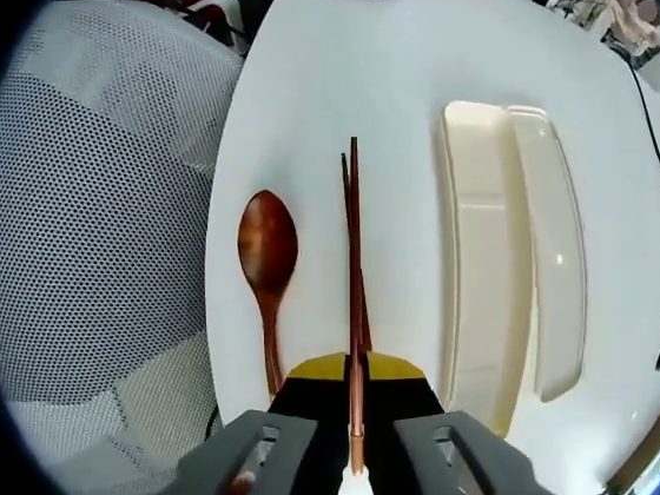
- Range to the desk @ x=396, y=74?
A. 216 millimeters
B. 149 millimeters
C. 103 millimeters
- B
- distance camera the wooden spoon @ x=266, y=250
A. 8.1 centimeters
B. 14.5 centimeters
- B
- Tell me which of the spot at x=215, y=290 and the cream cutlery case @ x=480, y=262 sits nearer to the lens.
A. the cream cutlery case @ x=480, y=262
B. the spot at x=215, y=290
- A
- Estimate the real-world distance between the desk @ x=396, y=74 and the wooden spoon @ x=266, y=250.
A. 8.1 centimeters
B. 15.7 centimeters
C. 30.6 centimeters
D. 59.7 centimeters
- B
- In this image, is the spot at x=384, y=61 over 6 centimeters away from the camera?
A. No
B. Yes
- B
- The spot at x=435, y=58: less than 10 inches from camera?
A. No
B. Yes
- B
